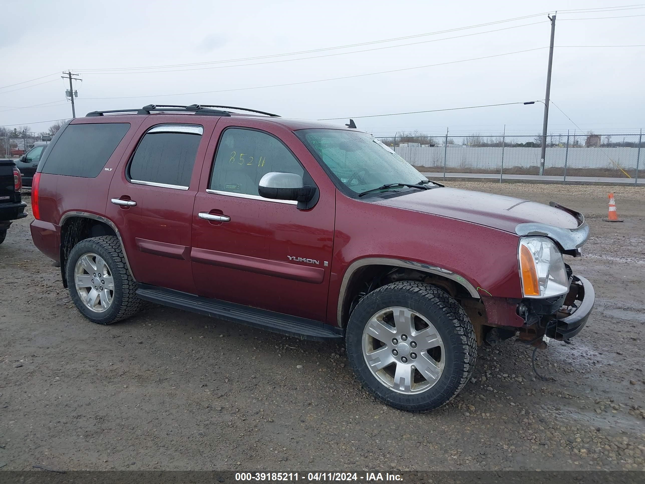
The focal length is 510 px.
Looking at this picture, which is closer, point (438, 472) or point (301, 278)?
point (438, 472)

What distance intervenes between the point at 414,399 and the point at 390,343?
388mm

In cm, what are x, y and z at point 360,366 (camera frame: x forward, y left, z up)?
(351, -27, -86)

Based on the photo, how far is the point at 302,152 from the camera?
378cm

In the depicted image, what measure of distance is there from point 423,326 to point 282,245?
1149 mm

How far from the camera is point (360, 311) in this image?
3.45 m

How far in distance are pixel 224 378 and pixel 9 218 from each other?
595 cm

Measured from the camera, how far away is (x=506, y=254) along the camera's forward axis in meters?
3.01

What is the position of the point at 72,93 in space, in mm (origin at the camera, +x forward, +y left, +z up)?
(49312, 24411, 14495)

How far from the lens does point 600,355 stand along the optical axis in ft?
14.0

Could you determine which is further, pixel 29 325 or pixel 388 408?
pixel 29 325

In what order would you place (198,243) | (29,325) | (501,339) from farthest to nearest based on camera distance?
(29,325), (198,243), (501,339)

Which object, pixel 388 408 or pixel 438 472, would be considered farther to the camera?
pixel 388 408

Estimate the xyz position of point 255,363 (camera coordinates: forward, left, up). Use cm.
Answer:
(410, 55, -99)

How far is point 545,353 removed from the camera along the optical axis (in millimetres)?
4379

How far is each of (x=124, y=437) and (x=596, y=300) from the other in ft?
16.4

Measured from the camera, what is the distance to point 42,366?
13.1 ft

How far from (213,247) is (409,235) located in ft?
5.31

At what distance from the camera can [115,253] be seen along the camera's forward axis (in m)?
4.64

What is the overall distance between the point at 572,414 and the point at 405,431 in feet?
3.81

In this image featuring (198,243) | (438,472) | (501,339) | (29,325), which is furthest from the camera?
(29,325)

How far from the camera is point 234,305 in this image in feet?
13.6

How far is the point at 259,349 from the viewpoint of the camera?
14.4 ft
